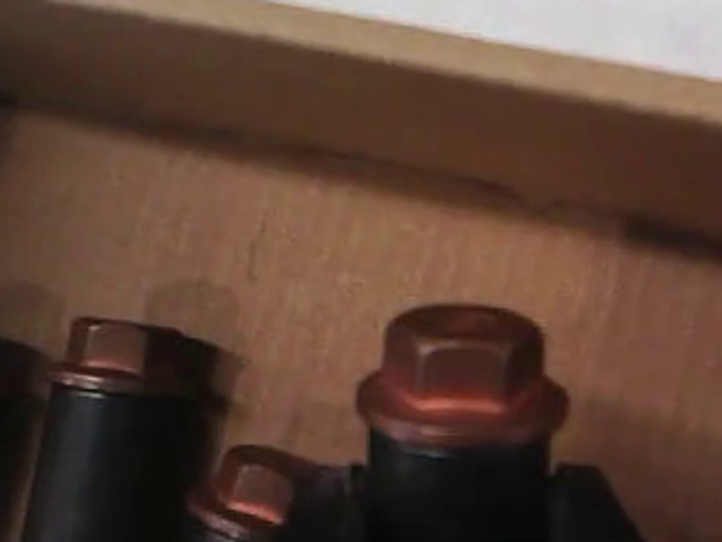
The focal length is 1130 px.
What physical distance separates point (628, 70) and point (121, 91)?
0.084 metres

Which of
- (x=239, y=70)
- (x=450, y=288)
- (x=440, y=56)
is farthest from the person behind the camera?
(x=450, y=288)

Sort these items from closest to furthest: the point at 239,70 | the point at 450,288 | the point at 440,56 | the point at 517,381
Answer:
the point at 517,381
the point at 440,56
the point at 239,70
the point at 450,288

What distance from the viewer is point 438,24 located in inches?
7.00

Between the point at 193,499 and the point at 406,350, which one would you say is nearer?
the point at 406,350

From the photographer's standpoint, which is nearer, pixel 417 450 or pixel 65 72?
pixel 417 450

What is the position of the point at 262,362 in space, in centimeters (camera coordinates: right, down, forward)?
(-1.5, 1.4, 17.4)

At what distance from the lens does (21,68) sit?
0.175m

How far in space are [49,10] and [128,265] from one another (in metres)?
0.051

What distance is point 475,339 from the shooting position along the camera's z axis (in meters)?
0.100

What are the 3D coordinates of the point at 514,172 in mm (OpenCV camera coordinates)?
(22, -14, 156)

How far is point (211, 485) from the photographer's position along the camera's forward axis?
15.7 cm

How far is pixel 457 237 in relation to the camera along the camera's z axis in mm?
169

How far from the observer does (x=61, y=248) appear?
18.7 centimetres

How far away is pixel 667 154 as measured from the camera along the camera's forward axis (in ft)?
0.418

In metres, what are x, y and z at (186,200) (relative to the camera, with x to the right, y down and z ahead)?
(-0.028, -0.011, 0.183)

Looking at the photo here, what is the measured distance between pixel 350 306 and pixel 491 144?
39 mm

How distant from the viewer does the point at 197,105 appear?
6.68 inches

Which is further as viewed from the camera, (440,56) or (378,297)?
(378,297)

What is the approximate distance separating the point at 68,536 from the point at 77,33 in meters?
0.068

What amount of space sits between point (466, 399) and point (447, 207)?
72 mm

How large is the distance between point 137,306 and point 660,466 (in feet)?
0.275

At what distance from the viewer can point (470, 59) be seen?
12.3 cm
